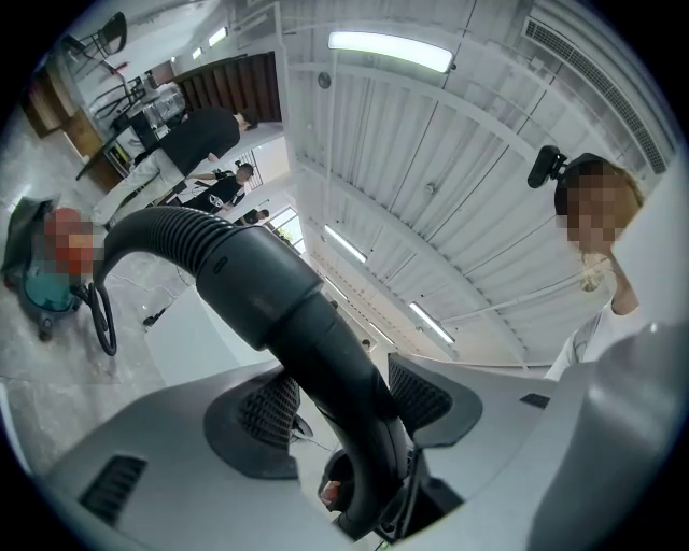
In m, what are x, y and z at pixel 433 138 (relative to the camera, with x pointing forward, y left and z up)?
(1.174, -0.875, 1.358)

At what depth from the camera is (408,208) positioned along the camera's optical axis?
6.636 ft

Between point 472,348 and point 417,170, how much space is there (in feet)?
11.801

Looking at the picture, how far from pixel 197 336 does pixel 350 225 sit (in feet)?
10.285

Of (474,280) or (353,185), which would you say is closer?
(474,280)

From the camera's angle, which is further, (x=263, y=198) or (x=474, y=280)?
(x=263, y=198)

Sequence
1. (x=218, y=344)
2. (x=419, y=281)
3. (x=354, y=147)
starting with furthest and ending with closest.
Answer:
(x=419, y=281) > (x=354, y=147) > (x=218, y=344)

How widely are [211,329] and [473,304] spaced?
9.480 feet

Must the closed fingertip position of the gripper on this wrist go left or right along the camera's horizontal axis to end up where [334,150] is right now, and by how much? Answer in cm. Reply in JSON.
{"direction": "left", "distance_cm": 14.6}

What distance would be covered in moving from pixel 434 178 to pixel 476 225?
69.9 cm

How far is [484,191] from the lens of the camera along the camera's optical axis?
3.821ft

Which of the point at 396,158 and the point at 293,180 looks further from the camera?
the point at 293,180

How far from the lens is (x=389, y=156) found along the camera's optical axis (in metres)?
1.669

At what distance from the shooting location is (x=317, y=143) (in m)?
2.272

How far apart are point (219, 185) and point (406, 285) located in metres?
3.597

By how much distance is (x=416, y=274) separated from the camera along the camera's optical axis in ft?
9.287

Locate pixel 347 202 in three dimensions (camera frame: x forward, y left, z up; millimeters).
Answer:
(2870, -75, 1394)

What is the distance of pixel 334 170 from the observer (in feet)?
8.173

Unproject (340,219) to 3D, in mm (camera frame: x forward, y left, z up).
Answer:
(3416, 53, 1276)

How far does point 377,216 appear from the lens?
2.312 meters

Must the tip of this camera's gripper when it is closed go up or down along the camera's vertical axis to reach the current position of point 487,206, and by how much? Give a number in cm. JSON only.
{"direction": "up", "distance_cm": 77.3}

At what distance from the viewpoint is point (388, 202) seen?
7.263 ft

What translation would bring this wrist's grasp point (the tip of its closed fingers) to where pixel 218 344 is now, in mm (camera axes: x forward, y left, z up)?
(631, 705, -322)

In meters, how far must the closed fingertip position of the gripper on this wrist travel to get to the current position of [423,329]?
3.913

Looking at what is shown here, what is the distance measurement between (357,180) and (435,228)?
1.365 meters

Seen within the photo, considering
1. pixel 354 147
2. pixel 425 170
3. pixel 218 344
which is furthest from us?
pixel 354 147

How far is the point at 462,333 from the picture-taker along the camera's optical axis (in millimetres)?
2799
